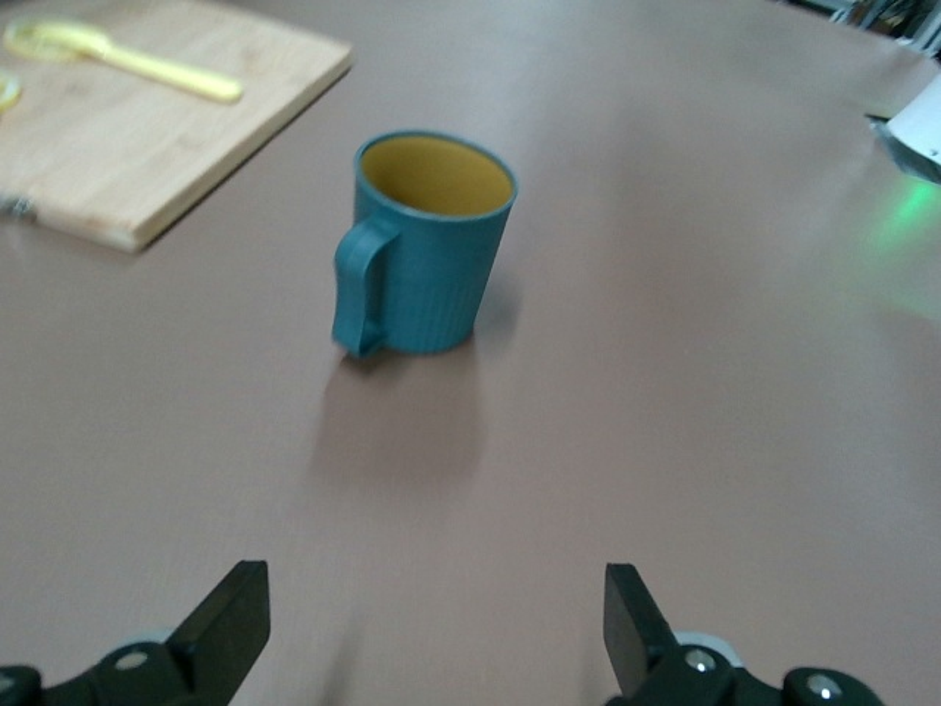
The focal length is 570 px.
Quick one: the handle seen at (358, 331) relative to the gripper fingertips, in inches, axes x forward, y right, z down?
[4.5, -1.8, -3.0]
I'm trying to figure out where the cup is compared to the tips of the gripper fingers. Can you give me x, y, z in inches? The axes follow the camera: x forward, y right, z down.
[6.0, -0.4, -6.1]
